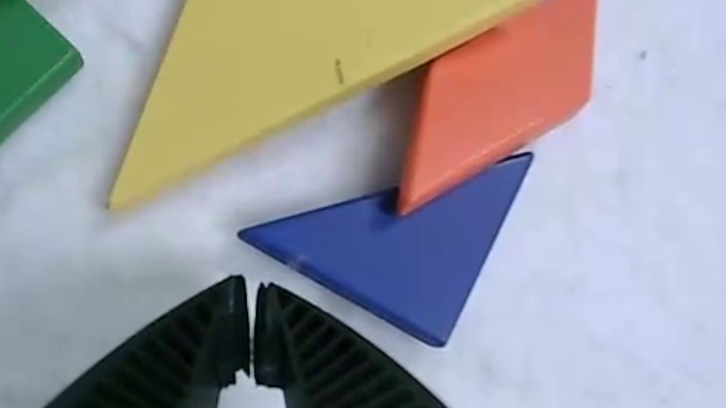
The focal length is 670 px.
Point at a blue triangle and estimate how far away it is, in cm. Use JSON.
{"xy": [399, 249], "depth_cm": 14.0}
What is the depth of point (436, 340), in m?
0.140
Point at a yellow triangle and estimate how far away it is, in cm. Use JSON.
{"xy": [287, 39], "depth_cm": 13.8}
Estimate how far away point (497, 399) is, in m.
0.149
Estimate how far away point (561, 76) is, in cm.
14.5
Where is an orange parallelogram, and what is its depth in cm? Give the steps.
Location: (501, 92)
Edges: (468, 43), (526, 143)
Span in the image = √((526 − 468)² + (143 − 43)²) = 116 px
Actual span ≈ 2.4 cm
Distance = focal length × actual span ÷ span in the image = 670 × 2.4 ÷ 116 = 13.9 cm
